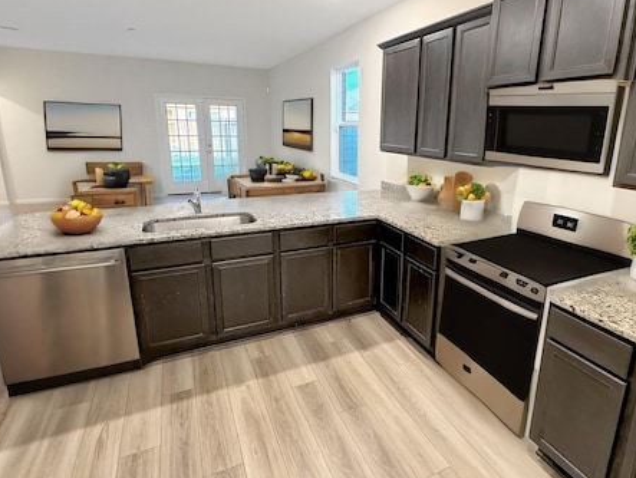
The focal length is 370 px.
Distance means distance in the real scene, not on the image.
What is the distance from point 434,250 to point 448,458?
1059 millimetres

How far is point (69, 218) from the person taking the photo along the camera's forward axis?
7.53 ft

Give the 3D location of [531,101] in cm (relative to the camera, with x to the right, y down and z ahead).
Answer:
(112, -72, 177)

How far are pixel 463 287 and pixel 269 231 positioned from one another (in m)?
1.28

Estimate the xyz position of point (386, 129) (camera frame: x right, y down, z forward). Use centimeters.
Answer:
(60, -94, 307)

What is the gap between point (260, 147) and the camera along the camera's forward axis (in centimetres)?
817

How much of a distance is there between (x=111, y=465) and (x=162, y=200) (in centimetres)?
635

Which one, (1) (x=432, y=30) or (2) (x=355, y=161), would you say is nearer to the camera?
(1) (x=432, y=30)

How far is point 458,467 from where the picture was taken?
1742 millimetres

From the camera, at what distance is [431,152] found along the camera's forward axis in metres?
2.60

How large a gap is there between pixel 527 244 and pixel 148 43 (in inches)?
234

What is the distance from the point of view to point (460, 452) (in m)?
1.81

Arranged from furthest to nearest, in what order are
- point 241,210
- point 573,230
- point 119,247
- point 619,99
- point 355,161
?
point 355,161 → point 241,210 → point 119,247 → point 573,230 → point 619,99

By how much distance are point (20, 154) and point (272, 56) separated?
4551 millimetres

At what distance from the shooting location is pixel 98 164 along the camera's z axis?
722 centimetres

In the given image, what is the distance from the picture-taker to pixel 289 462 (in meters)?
1.85

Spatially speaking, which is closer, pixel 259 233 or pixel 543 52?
pixel 543 52

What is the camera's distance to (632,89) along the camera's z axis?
1.36 metres

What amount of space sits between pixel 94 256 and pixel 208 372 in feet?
3.16

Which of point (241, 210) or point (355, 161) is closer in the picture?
point (241, 210)

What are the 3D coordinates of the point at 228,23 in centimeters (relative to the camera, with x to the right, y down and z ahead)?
(-100, -250, 432)

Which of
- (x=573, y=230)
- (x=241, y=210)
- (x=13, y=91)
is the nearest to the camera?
(x=573, y=230)

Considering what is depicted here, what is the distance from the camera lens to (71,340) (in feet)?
7.75
